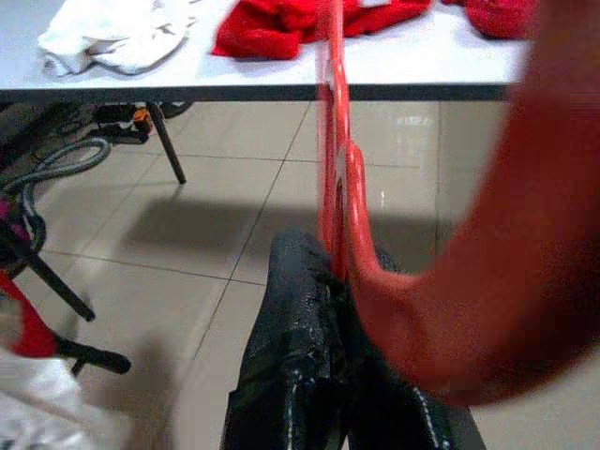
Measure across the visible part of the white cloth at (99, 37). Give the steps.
Physical size ≈ 15.3 cm
Edge pixels: (38, 37), (183, 37)
Size in pixels = 183 - 38 = 145 px
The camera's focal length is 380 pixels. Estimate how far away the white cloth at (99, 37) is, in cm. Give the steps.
Distance = focal length * physical size / size in pixels = 380 * 15.3 / 145 = 40.1 cm
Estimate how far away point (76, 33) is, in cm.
40.3
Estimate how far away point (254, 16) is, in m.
0.35
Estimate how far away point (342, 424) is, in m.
0.06
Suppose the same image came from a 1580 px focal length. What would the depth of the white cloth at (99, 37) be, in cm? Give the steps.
Distance = focal length * physical size / size in pixels = 1580 * 15.3 / 145 = 166.7 cm
